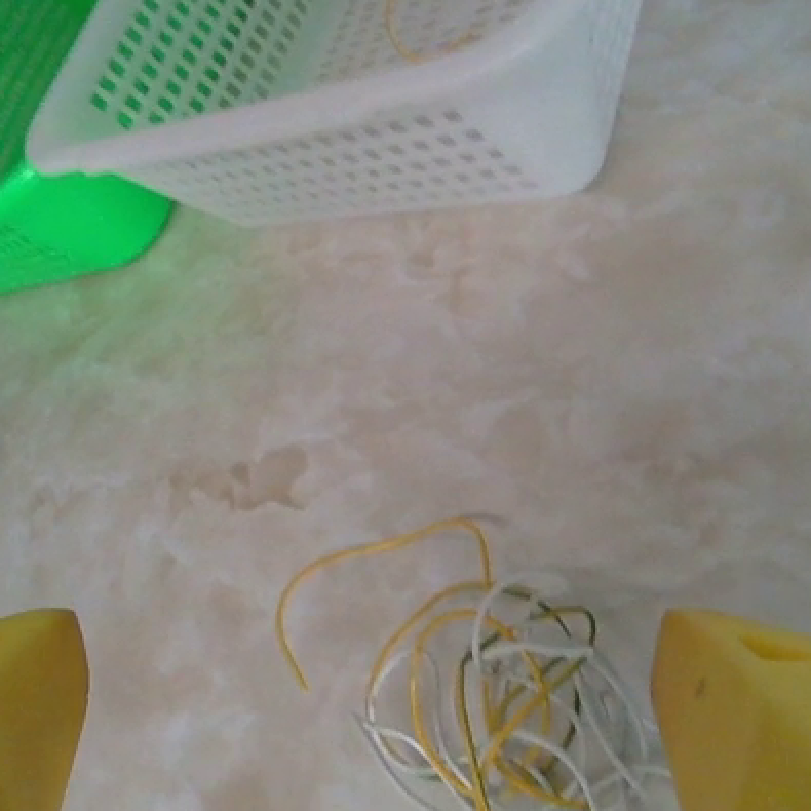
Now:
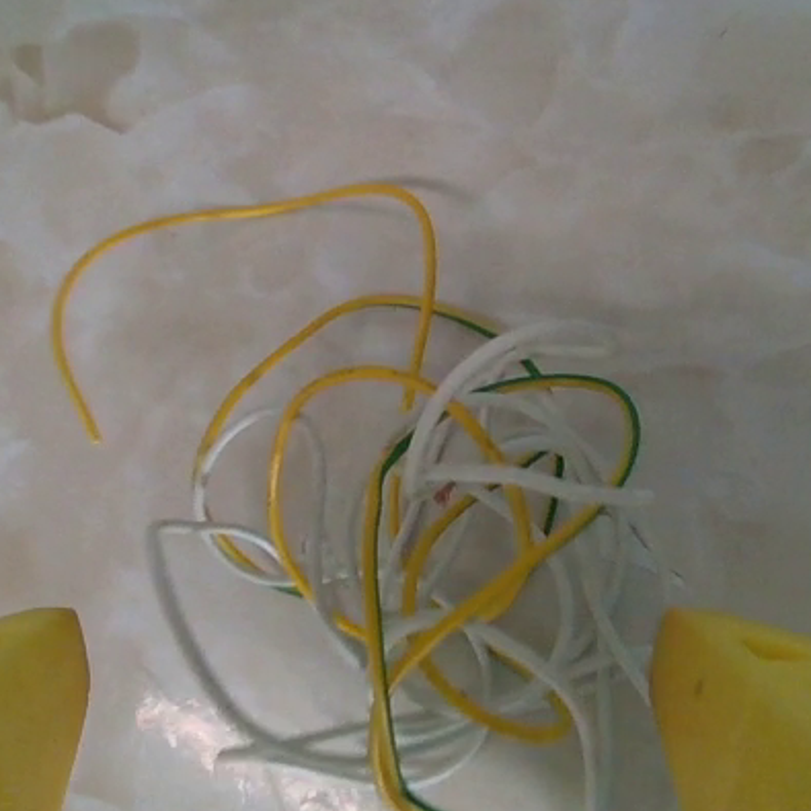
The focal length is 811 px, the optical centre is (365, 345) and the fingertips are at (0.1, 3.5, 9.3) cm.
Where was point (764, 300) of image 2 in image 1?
[670, 553]
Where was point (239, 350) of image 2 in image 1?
[383, 629]
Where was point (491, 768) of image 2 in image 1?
out of view
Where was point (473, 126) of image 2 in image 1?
[501, 480]
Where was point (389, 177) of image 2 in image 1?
[457, 515]
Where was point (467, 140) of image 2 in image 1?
[498, 488]
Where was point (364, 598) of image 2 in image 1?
[463, 731]
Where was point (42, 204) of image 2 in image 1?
[255, 559]
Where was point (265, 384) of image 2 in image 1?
[402, 644]
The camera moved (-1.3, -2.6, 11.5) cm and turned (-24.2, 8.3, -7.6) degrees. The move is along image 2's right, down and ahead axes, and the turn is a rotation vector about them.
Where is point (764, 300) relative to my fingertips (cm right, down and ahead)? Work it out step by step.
Same point in image 1: (670, 553)
Lens distortion: small
With the camera's turn undone = (670, 553) rotated by (24.2, -8.3, 7.6) degrees = (529, 232)
Disparity in x = 529 - 764 = -235 px
Pixels from centre = 529 - 365 = 164 px
Depth = (focal length · move right - pixels from centre · move ahead) / disparity = (811 · (-1.3) - 164 · 11.5) / (-235) = (-1054.3 - 1886) / (-235) = -2940.3 / (-235) = 12.5 cm
Right of the camera = (x - centre x) · depth / focal length = (764 - 365) · 12.5 / 811 = 6.1 cm
Down from the camera = (y - centre y) · depth / focal length = (300 - 345) · 12.5 / 811 = -0.7 cm
Offset = (right, down, depth) - fingertips = (6.1, -0.7, 12.5) - (0.1, 3.5, 9.3) = (6.0, -4.2, 3.2) cm
If I closed now, would that point be between the fingertips? no
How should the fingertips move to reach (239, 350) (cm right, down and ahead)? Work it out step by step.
Same point in image 1: (383, 629)
Lens distortion: small
With the camera's turn undone = (383, 629) rotated by (24.2, -8.3, 7.6) degrees = (252, 269)
Disparity in y = 269 - 350 = -81 px
Pixels from centre = 269 - 345 = -76 px
Depth = (focal length · move down - pixels from centre · move ahead) / disparity = (811 · (-2.6) - (-76) · 11.5) / (-81) = (-2108.6 - (-874)) / (-81) = -1234.6 / (-81) = 15.2 cm
Right of the camera = (x - centre x) · depth / focal length = (239 - 365) · 15.2 / 811 = -2.4 cm
Down from the camera = (y - centre y) · depth / focal length = (350 - 345) · 15.2 / 811 = 0.1 cm
Offset = (right, down, depth) - fingertips = (-2.4, 0.1, 15.2) - (0.1, 3.5, 9.3) = (-2.5, -3.4, 5.9) cm
If I closed now, would that point be between the fingertips? no
